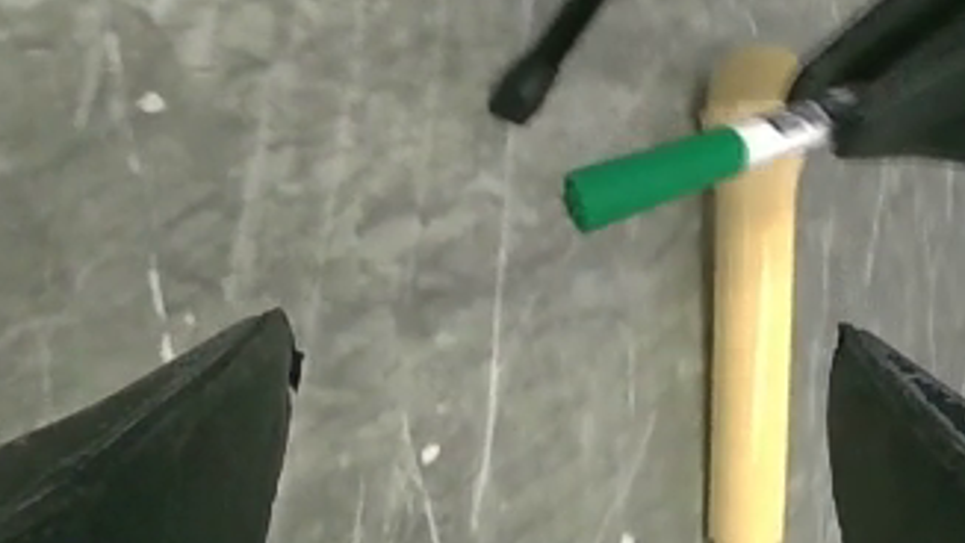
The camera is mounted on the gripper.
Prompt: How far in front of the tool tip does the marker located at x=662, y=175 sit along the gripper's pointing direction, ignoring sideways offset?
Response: 6.6 cm.

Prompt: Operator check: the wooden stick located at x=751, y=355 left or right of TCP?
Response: Right.

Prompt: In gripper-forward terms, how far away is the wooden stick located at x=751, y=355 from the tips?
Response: 18.4 cm.

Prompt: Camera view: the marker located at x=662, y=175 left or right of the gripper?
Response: Right.

